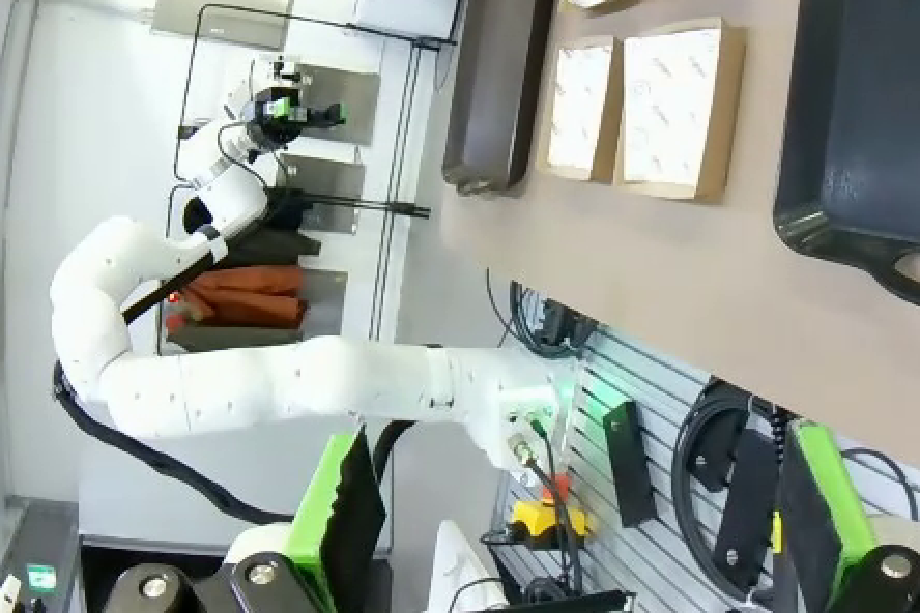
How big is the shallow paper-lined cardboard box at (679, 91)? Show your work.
Physical size ≈ 15.0 cm
Edge pixels: (669, 198), (687, 23)
Apparent size = sqrt((687 - 669)^2 + (198 - 23)^2) = 176 px
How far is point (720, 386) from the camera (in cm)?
77.4
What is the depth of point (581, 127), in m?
0.79
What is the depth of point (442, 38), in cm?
429.0
